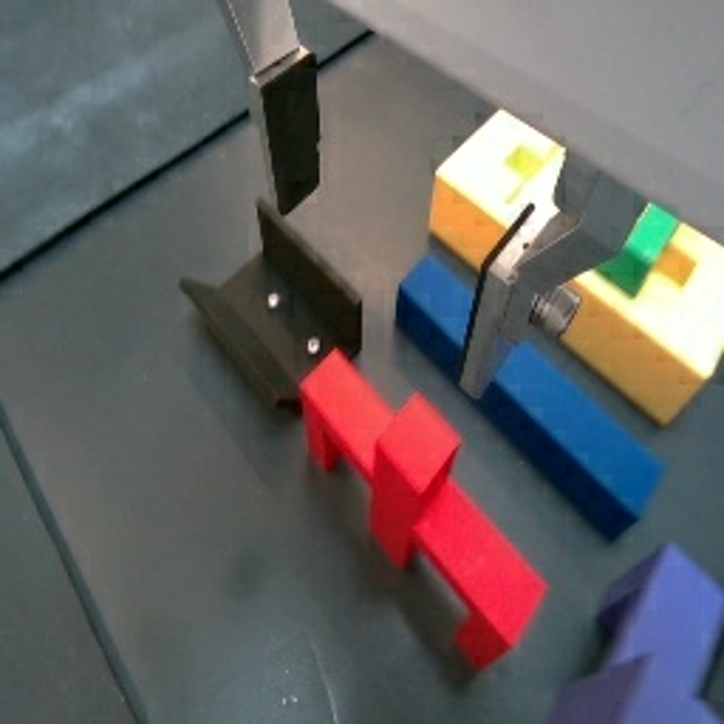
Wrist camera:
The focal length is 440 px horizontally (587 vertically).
Between the surface at 697,323 and the board near 496,185, the one more in the foreground is the surface at 697,323.
The camera sees the fixture near 275,312 at a depth of 37 cm.
Relative to the camera, the surface at 369,100 sits at a depth of 52 cm.
The surface at 168,108 sits 48 cm from the camera.
The surface at 182,131 sits 47 cm from the camera.
